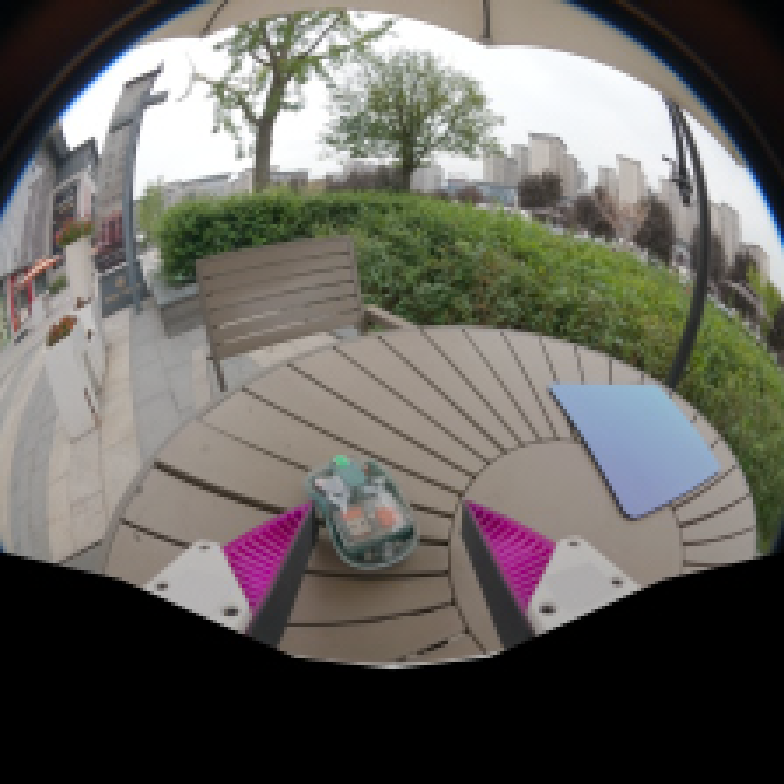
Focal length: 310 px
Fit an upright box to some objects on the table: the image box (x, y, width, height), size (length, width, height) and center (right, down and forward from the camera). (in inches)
green transparent container: [304, 458, 116, 112], [2.7, 2.2, 1.2], [-0.7, 3.4, 7.5] in

